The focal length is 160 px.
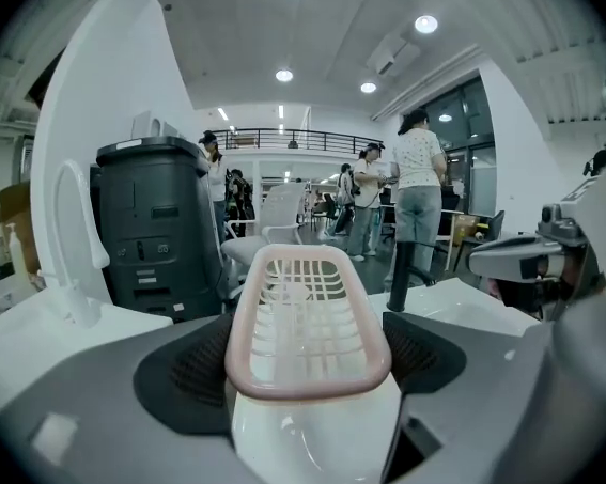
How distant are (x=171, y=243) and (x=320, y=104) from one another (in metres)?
6.98

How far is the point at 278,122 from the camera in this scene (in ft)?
17.85

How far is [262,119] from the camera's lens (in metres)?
5.29

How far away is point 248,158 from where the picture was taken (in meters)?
4.99

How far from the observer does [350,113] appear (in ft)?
17.53

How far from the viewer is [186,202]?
2.035ft

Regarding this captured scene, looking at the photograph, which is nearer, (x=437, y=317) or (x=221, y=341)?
(x=221, y=341)

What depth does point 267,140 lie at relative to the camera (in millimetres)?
5231

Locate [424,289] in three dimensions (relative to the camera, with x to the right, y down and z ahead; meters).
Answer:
(0.368, 0.144, 0.409)

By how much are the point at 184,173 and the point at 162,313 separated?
670 millimetres

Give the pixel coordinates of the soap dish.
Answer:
(307, 323)

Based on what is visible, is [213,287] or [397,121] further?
[397,121]

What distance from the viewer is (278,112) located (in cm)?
521.7

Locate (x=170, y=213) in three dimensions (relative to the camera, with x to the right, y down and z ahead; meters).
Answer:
(-0.568, -0.123, 0.576)

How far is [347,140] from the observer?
18.446 ft

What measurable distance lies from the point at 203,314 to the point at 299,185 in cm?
101.0

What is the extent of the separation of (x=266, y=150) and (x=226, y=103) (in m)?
2.44

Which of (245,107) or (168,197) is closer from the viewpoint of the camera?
(168,197)
